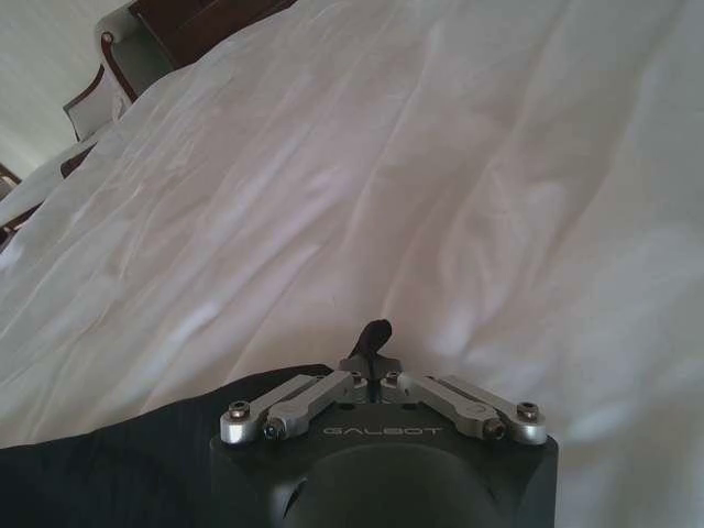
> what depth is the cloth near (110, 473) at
It's roughly 0.259 metres from the lens.
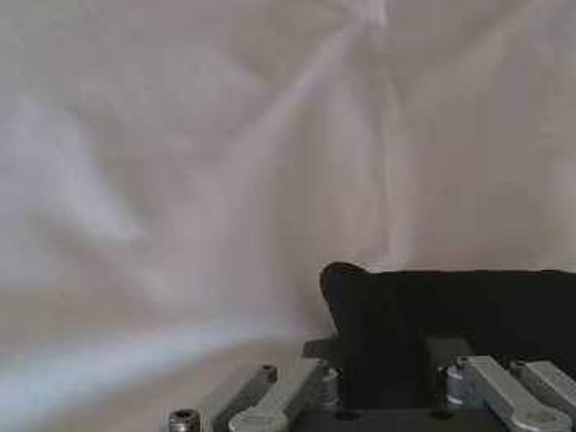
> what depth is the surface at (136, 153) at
It's roughly 0.250 metres from the lens.
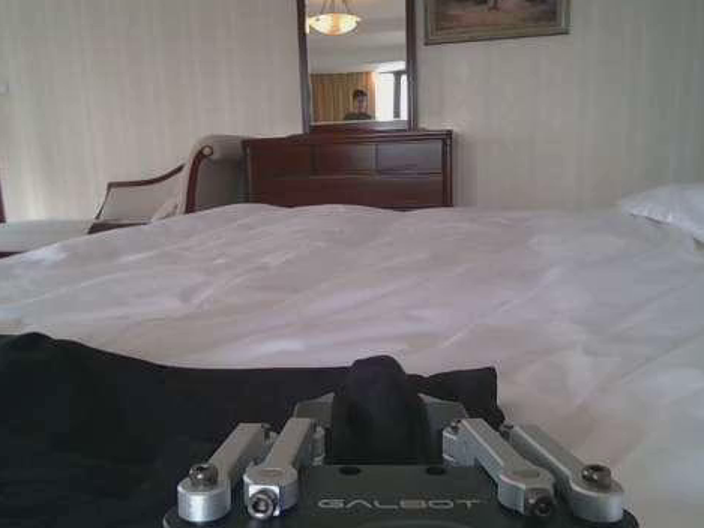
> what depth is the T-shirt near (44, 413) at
It's roughly 0.349 metres from the lens.
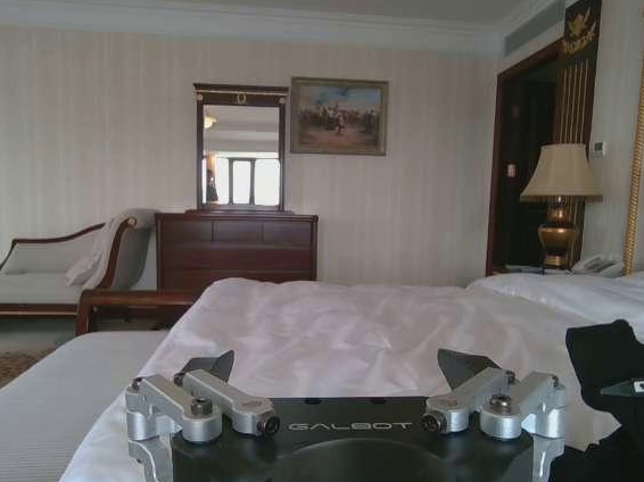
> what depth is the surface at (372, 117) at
It's roughly 3.767 metres from the lens.
